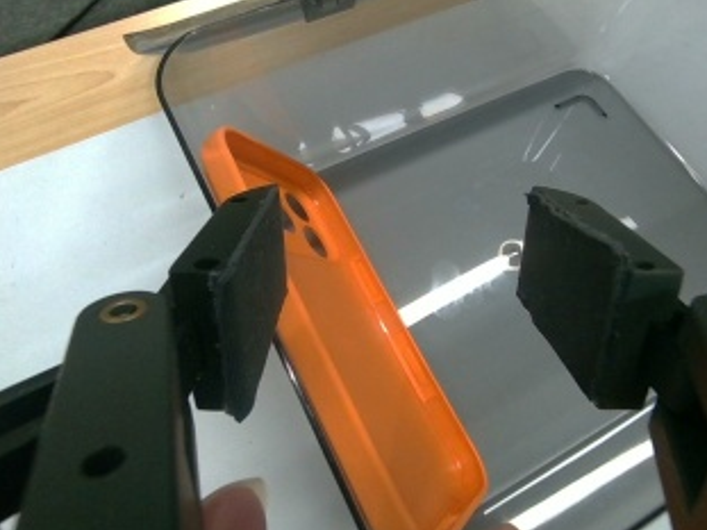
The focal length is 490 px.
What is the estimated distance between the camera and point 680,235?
23.2cm

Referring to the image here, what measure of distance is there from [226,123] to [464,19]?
0.501 feet

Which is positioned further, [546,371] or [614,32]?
[614,32]

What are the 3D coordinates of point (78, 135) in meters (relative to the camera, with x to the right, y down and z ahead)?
(-0.151, -0.071, 0.274)

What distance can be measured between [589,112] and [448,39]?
89mm

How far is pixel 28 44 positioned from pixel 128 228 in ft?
3.711

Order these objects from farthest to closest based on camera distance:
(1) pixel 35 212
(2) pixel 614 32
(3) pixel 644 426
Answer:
(2) pixel 614 32
(1) pixel 35 212
(3) pixel 644 426

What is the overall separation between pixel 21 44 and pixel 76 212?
44.07 inches

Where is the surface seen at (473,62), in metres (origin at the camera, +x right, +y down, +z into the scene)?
(0.068, -0.113, 0.273)

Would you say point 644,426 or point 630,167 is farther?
point 630,167

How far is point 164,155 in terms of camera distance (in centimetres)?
24.8

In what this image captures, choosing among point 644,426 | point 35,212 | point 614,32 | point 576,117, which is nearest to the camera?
point 644,426

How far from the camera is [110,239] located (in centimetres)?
22.9

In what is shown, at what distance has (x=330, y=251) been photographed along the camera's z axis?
0.715 feet

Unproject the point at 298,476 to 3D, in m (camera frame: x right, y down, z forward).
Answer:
(-0.021, 0.082, 0.190)

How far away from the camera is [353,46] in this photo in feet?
0.904

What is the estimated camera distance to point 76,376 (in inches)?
2.53

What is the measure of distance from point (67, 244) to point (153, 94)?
0.354 feet

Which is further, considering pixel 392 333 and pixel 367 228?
pixel 367 228

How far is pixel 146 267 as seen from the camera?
22.5cm

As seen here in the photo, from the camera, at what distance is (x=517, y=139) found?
0.253 metres

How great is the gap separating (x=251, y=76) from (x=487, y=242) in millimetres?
153

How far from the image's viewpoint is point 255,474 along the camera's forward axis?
0.625 feet
